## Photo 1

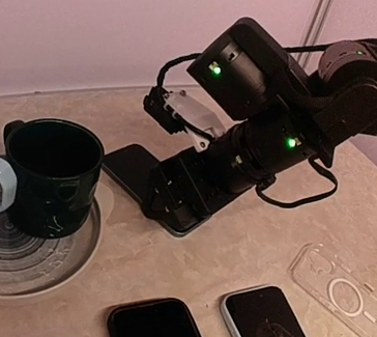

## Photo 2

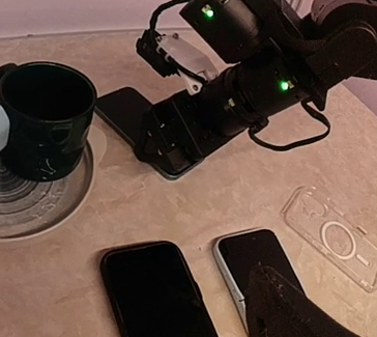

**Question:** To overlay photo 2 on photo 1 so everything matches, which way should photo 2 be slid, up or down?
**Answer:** Down.

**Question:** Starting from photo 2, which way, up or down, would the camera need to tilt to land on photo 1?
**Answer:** Up.

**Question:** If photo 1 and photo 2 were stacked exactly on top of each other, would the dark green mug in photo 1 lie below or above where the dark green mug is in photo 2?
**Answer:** Below.

